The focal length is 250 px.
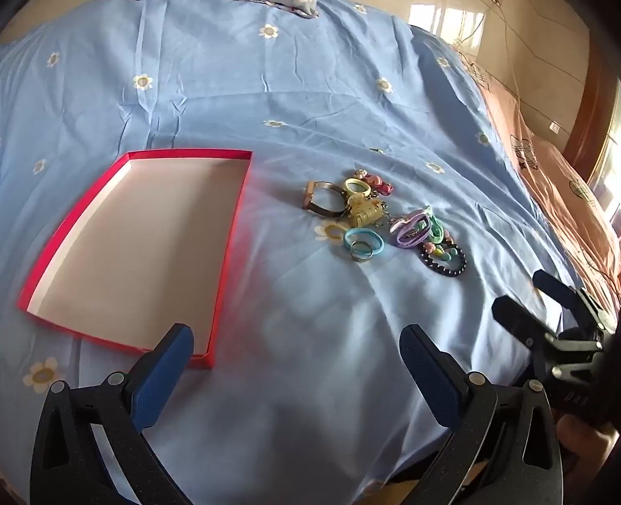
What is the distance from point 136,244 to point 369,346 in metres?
0.24

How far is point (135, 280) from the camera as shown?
0.600ft

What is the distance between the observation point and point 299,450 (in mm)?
114

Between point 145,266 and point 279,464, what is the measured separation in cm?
20.0

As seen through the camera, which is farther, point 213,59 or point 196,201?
point 213,59

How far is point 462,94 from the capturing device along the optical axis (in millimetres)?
533

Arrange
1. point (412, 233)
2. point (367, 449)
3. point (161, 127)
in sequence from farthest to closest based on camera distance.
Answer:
point (161, 127)
point (412, 233)
point (367, 449)

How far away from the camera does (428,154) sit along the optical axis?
510 millimetres

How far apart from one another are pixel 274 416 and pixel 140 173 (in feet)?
1.19

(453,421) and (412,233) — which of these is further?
(412,233)

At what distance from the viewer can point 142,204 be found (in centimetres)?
25.2

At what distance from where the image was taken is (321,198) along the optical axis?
0.31 metres

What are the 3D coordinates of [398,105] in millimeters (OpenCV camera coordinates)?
(237, -385, 538)

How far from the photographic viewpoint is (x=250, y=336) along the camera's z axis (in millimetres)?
167

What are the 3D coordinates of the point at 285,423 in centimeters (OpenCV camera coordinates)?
(-1.4, 10.4, 12.4)

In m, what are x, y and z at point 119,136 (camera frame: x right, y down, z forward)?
(-0.399, -0.250, 0.360)

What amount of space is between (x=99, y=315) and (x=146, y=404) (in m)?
0.16

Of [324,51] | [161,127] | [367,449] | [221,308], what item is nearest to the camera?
[367,449]

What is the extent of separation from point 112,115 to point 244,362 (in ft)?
1.88

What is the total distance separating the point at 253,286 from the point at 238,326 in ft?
0.13

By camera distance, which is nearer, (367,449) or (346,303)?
(367,449)

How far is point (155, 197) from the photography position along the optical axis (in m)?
0.26

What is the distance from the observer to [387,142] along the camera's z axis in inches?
18.98
